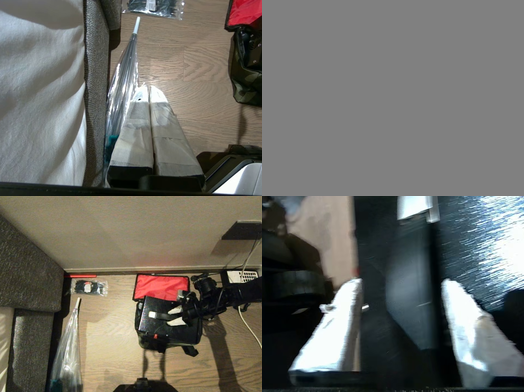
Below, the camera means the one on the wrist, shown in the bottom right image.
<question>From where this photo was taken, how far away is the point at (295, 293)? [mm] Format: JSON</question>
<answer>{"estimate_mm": 345}</answer>
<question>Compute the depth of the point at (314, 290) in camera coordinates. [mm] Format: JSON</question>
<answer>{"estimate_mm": 370}</answer>
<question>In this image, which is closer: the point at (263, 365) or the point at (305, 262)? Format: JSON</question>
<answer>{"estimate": "point at (263, 365)"}</answer>
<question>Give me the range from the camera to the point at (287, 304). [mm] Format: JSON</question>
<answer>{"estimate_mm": 354}</answer>
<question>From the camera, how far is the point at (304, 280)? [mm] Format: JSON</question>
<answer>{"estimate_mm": 359}</answer>
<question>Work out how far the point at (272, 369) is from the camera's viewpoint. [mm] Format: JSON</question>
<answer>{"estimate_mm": 327}</answer>
